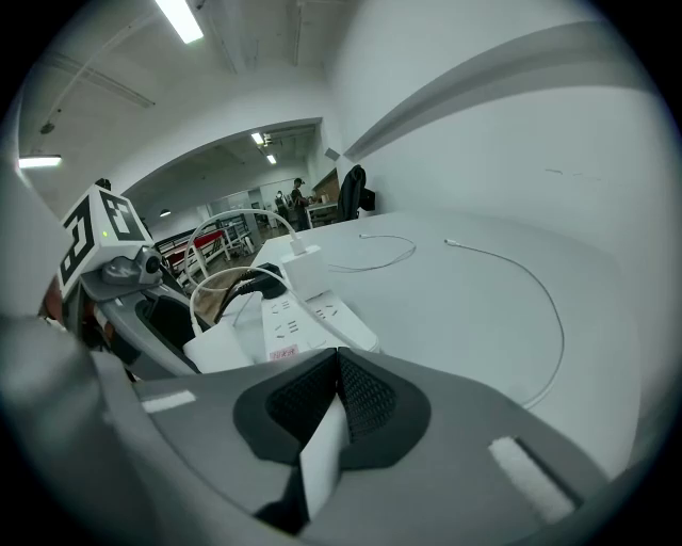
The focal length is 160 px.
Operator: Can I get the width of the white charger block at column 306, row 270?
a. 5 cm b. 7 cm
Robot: a
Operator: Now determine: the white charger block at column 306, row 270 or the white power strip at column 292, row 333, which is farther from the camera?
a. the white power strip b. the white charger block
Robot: b
